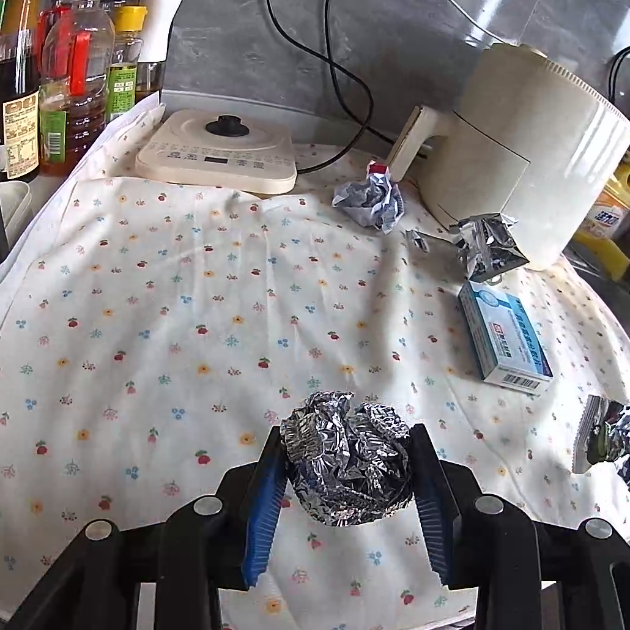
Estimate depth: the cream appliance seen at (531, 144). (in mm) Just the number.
323
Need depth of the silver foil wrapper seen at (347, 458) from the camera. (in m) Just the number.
0.095
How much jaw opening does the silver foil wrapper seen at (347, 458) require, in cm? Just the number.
3.2
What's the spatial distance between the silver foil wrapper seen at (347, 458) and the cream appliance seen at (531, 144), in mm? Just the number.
384
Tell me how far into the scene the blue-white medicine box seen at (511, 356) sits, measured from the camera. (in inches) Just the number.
10.6
